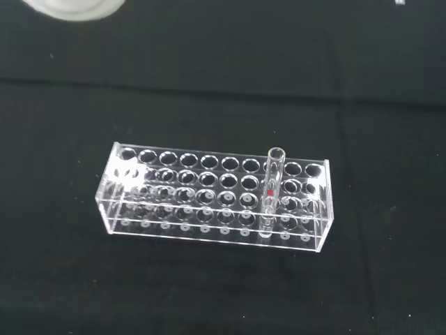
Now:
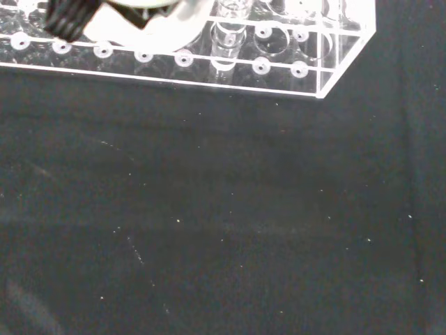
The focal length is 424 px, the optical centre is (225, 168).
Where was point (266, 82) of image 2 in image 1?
[288, 243]
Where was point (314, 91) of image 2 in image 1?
[314, 248]
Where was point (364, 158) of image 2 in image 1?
[344, 285]
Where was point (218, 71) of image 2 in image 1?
[262, 238]
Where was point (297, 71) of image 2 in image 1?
[304, 238]
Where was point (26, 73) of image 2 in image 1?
[166, 240]
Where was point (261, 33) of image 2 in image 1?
[284, 219]
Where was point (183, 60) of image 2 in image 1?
[244, 232]
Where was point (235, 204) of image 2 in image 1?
[273, 308]
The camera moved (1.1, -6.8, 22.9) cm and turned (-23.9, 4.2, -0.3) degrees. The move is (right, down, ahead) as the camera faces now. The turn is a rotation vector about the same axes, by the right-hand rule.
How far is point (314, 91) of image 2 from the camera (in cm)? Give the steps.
Same point in image 1: (314, 248)
Lens distortion: small
Without the rotation = (314, 248) rotated by (23.9, -4.2, 0.3) degrees = (282, 69)
Disparity in x = 282 - 314 = -32 px
Pixels from centre = 282 - 225 = 57 px
Depth = (focal length * move right - pixels from centre * move ahead) / disparity = (424 * 1.1 - 57 * 22.9) / (-32) = (466.4 - 1305.3) / (-32) = -838.9 / (-32) = 26.2 cm
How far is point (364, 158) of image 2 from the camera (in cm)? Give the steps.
Same point in image 1: (344, 285)
Lens distortion: small
Without the rotation = (344, 285) rotated by (23.9, -4.2, 0.3) degrees = (308, 105)
Disparity in x = 308 - 364 = -56 px
Pixels from centre = 308 - 225 = 83 px
Depth = (focal length * move right - pixels from centre * move ahead) / disparity = (424 * 1.1 - 83 * 22.9) / (-56) = (466.4 - 1900.7) / (-56) = -1434.3 / (-56) = 25.6 cm
